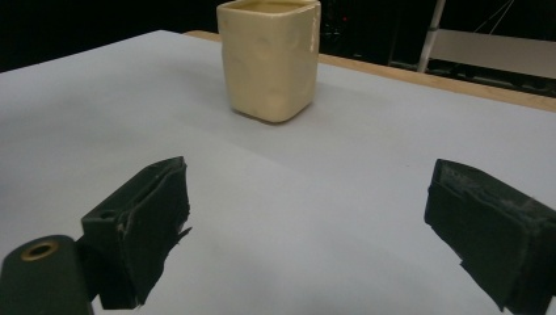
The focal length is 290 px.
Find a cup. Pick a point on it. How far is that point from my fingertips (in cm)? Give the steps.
Where the fingertips would meet: pixel (299, 179), depth ≈ 11.2 cm
Cup: pixel (266, 29), depth ≈ 24.4 cm
Forward = object depth - fingertip depth = 24.4 - 11.2 = 13.2 cm
Right of the fingertips ≈ -1.8 cm
Down from the fingertips ≈ -11.9 cm
Distance = √(forward² + right² + down²) = √(13.2² + (-1.8)² + (-11.9)²) = 17.9 cm
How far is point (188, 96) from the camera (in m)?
0.37
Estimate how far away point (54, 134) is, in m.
0.30
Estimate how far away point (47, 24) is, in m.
0.72
